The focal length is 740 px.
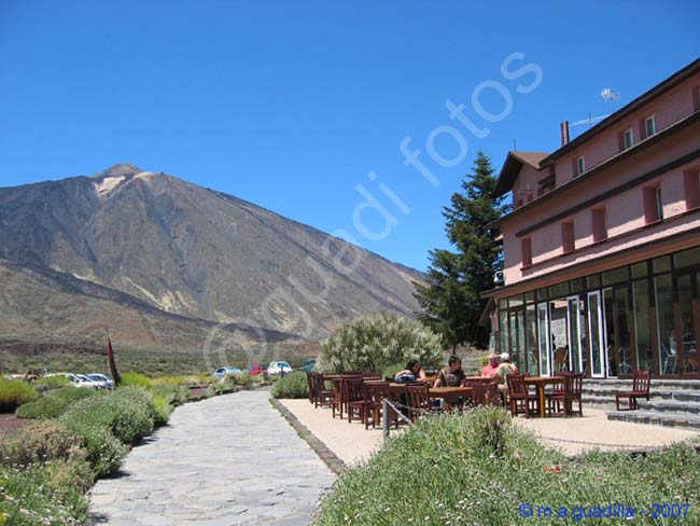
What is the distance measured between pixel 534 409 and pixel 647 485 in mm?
11023

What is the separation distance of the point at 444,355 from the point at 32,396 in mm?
13002

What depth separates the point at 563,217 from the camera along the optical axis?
2364 centimetres

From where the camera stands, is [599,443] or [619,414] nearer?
[599,443]

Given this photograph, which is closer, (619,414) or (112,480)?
(112,480)

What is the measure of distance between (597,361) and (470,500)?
16.7 m

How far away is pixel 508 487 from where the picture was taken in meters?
4.66

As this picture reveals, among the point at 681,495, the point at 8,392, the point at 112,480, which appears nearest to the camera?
the point at 681,495

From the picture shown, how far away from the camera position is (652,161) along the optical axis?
1872 centimetres

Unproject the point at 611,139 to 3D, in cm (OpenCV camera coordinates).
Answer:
(786, -371, 2216)

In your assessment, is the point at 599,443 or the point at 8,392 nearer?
the point at 599,443

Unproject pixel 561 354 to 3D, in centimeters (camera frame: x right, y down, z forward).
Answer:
(628, 270, 2184)

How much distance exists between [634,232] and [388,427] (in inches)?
469

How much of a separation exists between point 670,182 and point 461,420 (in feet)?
44.2

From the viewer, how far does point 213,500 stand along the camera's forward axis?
7.72 meters

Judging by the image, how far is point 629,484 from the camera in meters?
4.67

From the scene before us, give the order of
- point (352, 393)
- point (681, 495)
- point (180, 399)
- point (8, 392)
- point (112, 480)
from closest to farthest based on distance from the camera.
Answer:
1. point (681, 495)
2. point (112, 480)
3. point (352, 393)
4. point (8, 392)
5. point (180, 399)

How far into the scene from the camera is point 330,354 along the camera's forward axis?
2466cm

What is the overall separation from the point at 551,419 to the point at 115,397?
8345mm

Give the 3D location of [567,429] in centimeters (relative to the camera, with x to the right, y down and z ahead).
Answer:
(351, 269, 1192)

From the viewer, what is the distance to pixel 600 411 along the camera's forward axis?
50.9ft

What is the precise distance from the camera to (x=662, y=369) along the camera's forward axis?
55.3 feet

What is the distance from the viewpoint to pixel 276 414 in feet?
65.4
